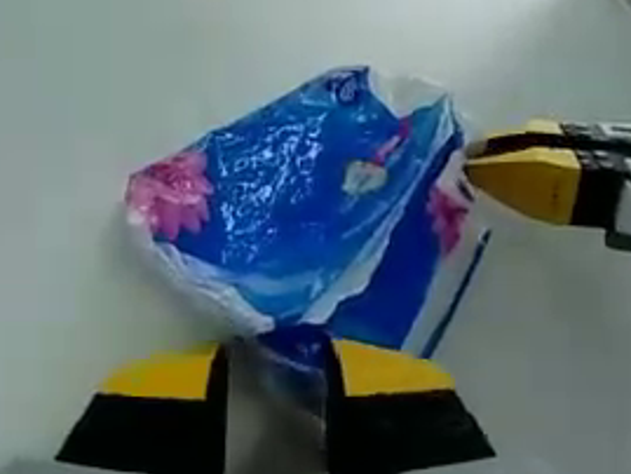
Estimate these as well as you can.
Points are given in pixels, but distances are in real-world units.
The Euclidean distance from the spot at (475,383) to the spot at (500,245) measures eight centimetres.
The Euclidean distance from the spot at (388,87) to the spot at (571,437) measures twenty centimetres.
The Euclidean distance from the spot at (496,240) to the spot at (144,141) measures seventeen centimetres.
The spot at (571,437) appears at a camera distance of twenty-one centimetres.
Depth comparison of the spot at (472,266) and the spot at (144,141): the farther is the spot at (472,266).
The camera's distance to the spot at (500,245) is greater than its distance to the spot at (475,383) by five centimetres.
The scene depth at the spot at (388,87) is twenty-two centimetres.
